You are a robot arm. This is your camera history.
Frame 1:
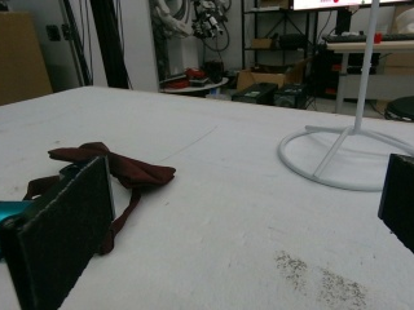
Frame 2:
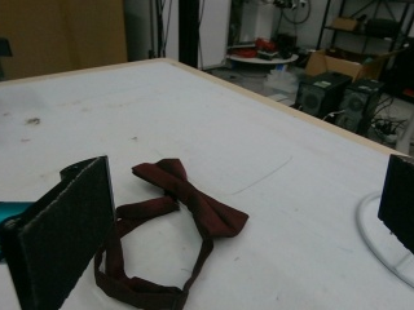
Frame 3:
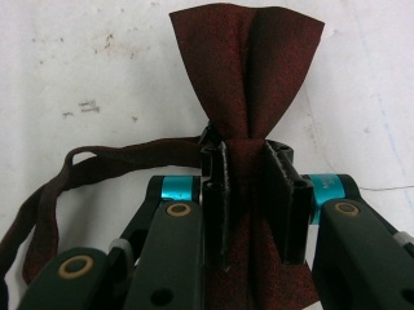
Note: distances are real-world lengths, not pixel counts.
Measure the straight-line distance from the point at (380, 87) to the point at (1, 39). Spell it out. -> Seven inches.
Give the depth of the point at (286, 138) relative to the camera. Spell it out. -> Five inches.
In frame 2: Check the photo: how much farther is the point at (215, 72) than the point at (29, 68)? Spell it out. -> Forty-three inches.
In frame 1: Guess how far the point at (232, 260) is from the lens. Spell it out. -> Seven inches.
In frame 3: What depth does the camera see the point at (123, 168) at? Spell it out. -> Five inches.
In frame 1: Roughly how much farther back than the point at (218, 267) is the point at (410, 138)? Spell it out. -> Five inches.
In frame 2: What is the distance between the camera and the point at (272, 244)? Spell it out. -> Ten inches.
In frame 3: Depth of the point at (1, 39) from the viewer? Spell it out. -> Five inches.
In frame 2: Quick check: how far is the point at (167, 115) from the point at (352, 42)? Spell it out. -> One hundred eighteen inches.
